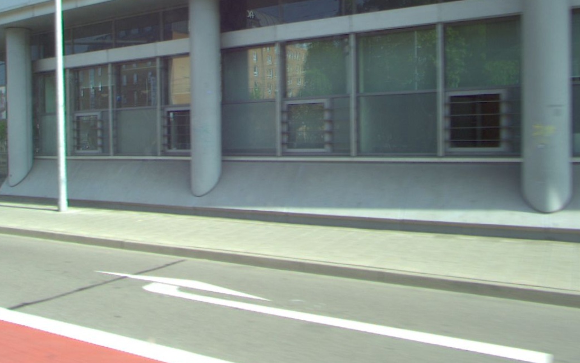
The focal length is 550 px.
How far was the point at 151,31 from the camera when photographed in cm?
1217

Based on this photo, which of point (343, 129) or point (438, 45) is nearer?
point (438, 45)

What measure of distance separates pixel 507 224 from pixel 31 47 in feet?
38.8

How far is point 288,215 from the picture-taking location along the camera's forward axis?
32.3 feet

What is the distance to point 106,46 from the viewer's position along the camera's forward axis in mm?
12889

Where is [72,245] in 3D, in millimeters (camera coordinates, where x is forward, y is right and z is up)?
(8448, -3432, -968)

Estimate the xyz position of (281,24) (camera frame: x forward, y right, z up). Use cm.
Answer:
(1063, -17, 294)

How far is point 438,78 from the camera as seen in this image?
9276 millimetres

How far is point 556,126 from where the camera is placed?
8.13m

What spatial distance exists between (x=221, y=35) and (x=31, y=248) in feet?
17.9

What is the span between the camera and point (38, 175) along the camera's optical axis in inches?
530

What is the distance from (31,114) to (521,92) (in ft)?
37.3

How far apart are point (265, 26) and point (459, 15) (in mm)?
3703

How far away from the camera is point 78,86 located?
1361 cm

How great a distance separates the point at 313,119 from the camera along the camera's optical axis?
10776 mm

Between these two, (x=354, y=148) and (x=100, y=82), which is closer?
(x=354, y=148)

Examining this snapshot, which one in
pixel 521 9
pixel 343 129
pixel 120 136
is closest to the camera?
pixel 521 9

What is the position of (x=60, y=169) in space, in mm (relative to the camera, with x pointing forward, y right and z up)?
(13306, -5764, 278)

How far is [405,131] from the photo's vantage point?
984 cm

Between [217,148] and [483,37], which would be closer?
[483,37]

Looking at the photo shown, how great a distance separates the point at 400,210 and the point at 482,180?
52.1 inches

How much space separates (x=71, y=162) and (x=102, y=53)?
109 inches

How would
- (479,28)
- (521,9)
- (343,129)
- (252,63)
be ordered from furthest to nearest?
(252,63) → (343,129) → (479,28) → (521,9)
